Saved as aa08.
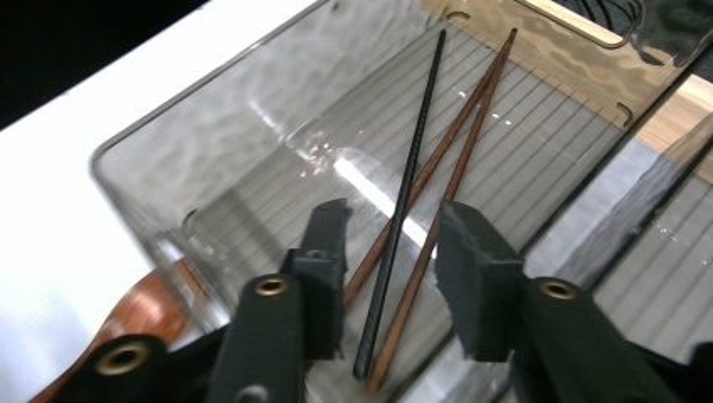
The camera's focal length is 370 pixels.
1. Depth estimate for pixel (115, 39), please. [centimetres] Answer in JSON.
{"answer_cm": 31.1}
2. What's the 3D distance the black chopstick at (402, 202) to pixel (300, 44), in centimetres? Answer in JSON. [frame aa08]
{"answer_cm": 10.5}
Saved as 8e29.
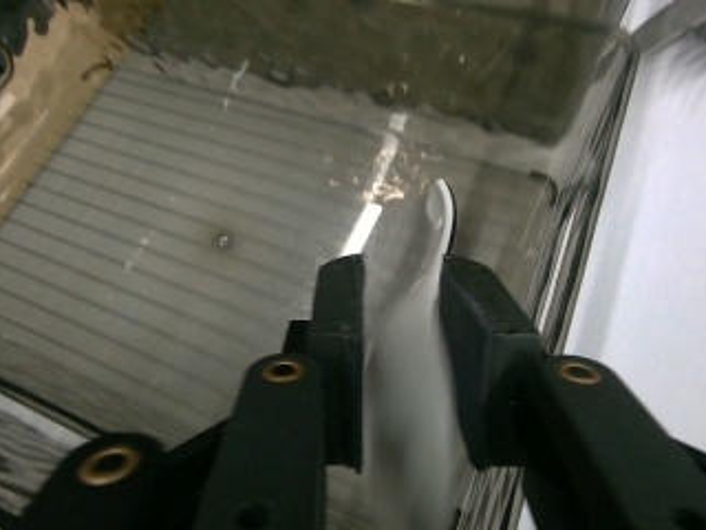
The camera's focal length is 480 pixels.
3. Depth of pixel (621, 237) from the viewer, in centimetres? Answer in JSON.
{"answer_cm": 19.0}
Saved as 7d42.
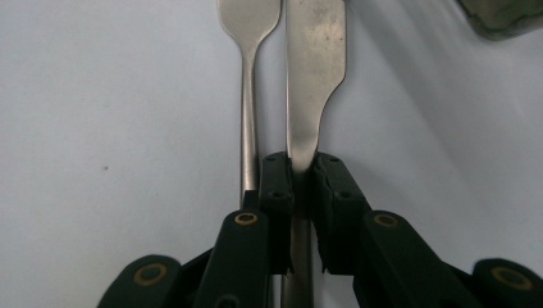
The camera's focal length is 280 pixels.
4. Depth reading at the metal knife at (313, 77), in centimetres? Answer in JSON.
{"answer_cm": 8.4}
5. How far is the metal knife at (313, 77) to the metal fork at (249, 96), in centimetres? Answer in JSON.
{"answer_cm": 2.7}
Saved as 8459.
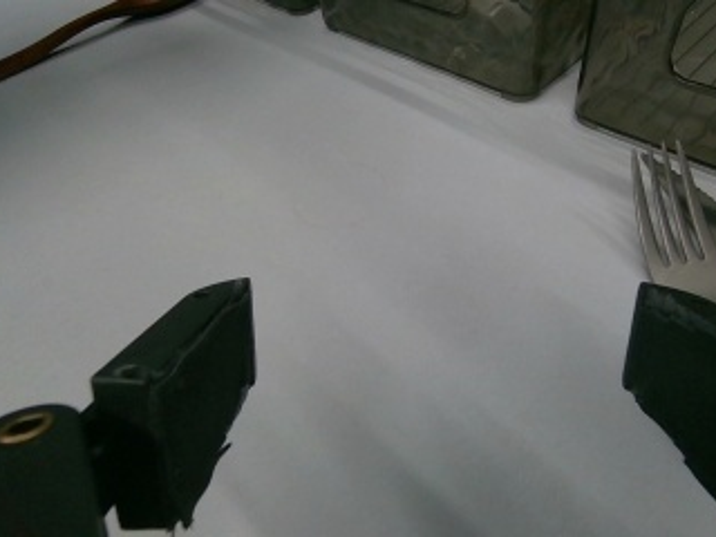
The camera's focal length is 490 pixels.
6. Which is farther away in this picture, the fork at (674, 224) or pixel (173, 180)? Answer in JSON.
{"answer": "pixel (173, 180)"}
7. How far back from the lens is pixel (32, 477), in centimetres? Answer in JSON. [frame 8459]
{"answer_cm": 5.3}
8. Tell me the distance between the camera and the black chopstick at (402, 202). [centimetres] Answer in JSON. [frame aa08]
{"answer_cm": 21.6}
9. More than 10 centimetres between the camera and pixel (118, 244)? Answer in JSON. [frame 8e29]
{"answer": true}
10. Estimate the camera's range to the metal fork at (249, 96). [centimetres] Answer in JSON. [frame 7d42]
{"answer_cm": 10.1}
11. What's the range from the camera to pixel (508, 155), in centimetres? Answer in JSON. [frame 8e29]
{"answer_cm": 21.0}
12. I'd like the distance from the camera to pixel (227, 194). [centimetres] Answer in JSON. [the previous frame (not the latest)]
{"answer_cm": 10.9}
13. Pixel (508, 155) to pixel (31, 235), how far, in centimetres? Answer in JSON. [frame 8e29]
{"answer_cm": 22.4}
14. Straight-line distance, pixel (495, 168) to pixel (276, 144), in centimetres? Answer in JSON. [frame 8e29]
{"answer_cm": 10.2}
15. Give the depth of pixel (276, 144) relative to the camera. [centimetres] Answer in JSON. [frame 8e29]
{"answer_cm": 22.9}
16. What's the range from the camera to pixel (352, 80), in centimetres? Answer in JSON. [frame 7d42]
{"answer_cm": 10.1}
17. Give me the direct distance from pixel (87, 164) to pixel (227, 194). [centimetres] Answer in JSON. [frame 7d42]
{"answer_cm": 5.7}
